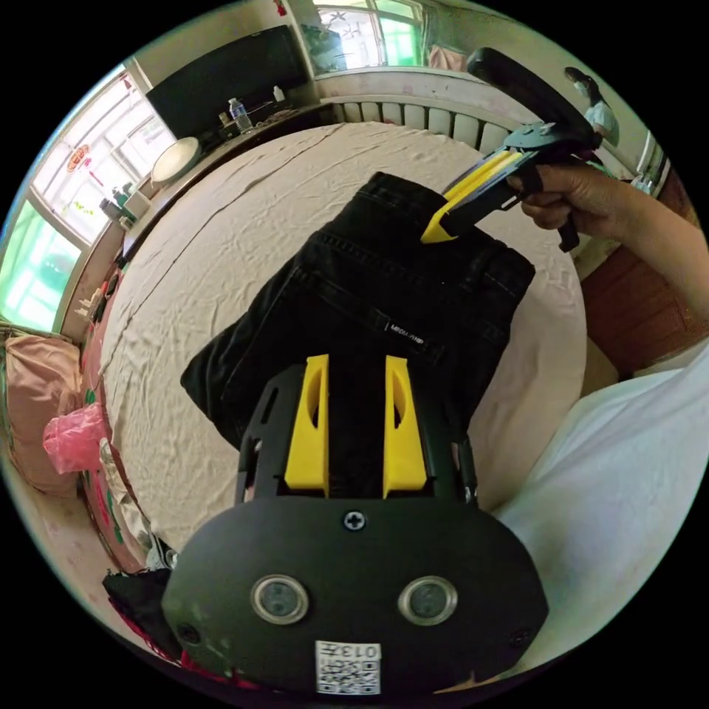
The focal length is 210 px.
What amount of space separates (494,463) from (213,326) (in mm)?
514

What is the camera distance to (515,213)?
317mm

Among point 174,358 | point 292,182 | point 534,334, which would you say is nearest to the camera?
point 534,334

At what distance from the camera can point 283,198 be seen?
0.410m

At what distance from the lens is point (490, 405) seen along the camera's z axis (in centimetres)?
24.3

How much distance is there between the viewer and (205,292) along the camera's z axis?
363 mm

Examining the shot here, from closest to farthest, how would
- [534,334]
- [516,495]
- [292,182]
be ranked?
1. [516,495]
2. [534,334]
3. [292,182]

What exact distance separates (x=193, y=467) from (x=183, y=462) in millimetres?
30

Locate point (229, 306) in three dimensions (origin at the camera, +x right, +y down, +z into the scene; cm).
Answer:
(-24.2, -10.2, 34.1)

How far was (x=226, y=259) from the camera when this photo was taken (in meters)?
0.379

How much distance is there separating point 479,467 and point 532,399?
0.124 m

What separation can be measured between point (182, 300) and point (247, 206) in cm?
30.8

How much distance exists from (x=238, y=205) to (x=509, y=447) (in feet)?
2.687

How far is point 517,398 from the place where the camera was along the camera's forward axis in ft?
0.786

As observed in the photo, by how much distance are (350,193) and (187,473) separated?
2.192 ft

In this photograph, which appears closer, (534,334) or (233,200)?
(534,334)

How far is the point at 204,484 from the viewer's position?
26.5 cm

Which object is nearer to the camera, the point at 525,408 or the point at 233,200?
the point at 525,408

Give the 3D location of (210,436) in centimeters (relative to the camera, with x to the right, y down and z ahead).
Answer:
(-24.7, 12.7, 28.4)

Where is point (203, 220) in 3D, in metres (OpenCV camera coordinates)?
(-0.488, -0.443, 0.456)

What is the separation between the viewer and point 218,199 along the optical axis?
0.479 meters

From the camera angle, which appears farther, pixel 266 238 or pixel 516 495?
pixel 266 238

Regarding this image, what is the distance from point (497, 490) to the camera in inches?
8.38
